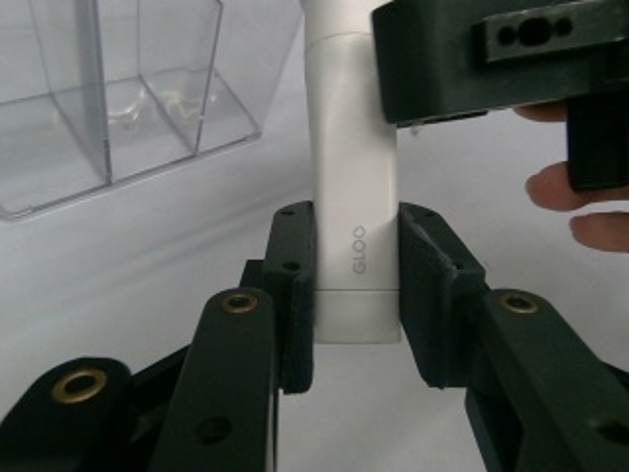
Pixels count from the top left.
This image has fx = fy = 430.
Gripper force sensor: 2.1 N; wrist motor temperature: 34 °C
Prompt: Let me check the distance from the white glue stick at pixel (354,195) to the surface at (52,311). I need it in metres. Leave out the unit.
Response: 0.129

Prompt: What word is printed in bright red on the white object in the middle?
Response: The print is grey, not red; it says GLOO.

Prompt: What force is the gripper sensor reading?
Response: The gripper force sensor reads 2.1 N.

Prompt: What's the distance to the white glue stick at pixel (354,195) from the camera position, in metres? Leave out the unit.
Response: 0.089

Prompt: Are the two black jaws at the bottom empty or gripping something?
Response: Gripping something

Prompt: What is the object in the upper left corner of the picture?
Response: It is a clear plastic container divided into compartments.

